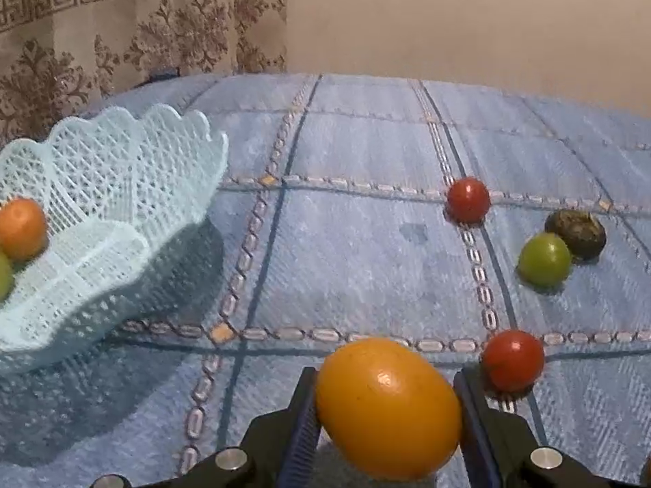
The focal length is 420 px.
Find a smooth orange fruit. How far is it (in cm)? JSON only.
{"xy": [388, 408], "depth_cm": 9.6}
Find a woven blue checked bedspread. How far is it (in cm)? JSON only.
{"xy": [327, 242], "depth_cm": 22.9}
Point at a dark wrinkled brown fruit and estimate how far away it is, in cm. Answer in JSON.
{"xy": [581, 232], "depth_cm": 23.5}
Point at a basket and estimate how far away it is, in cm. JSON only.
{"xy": [125, 189], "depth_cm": 23.1}
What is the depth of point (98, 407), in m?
0.14
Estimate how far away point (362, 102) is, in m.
0.39
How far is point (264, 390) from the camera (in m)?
0.16
